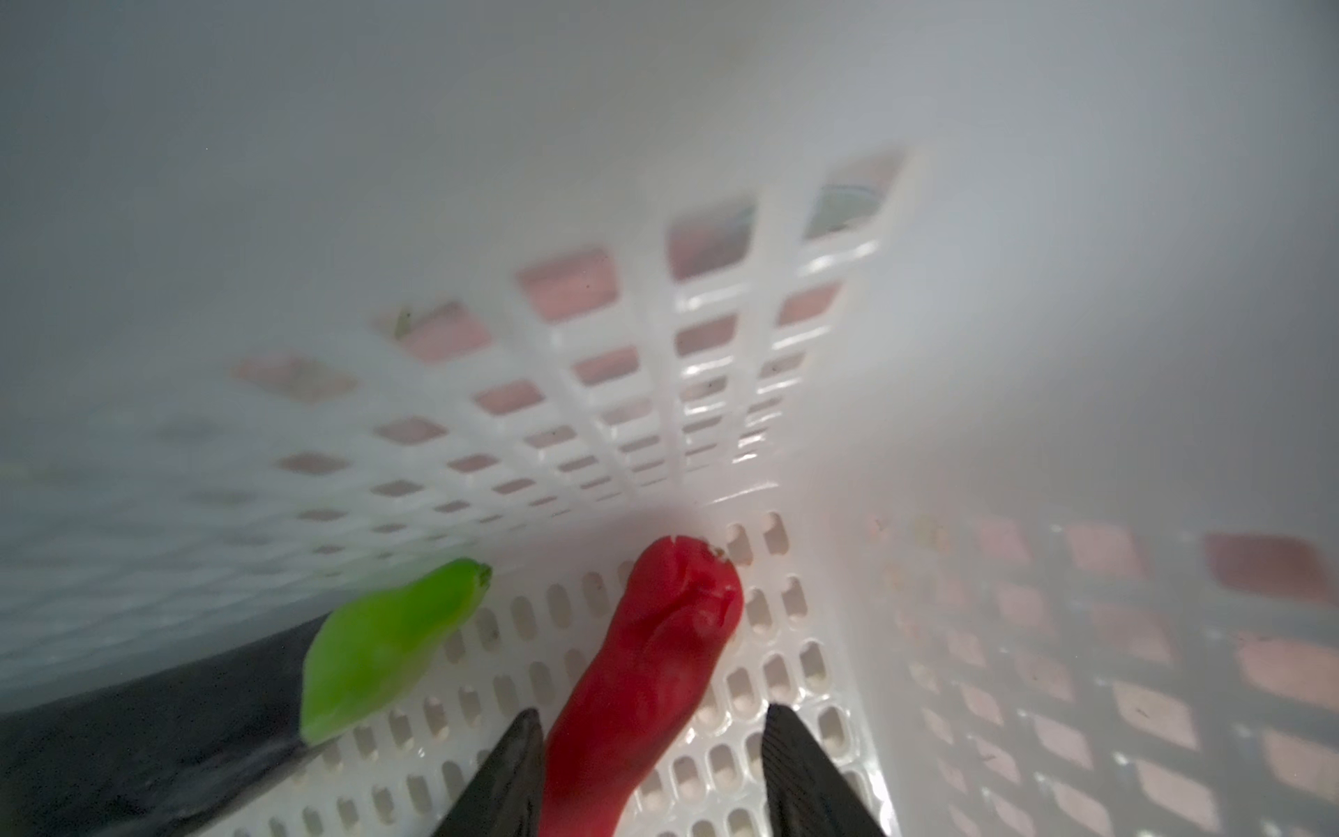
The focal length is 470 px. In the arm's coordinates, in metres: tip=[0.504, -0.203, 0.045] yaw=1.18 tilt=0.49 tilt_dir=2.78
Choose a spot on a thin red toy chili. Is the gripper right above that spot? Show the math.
Thin red toy chili: pixel (639, 692)
Where the gripper would land: (647, 709)
Gap right in the image ~ -0.002 m
Gap up in the image ~ 0.002 m
Image right, in the arm's axes = (cos(yaw), sin(yaw)) = (cos(1.18), sin(1.18)) = (0.381, 0.925)
Image up, in the arm's axes = (-sin(yaw), cos(yaw)) = (-0.925, 0.381)
Move = gap right * image right + gap up * image up = -0.002 * (0.381, 0.925) + 0.002 * (-0.925, 0.381) = (-0.003, -0.001) m
Goal = tip + move = (0.504, -0.203) + (-0.003, -0.001) = (0.501, -0.204) m
Distance to move = sqrt((-0.003)**2 + (-0.001)**2) = 0.003 m
Lined up (within 0.02 m)? 0.003 < 0.02, so yes
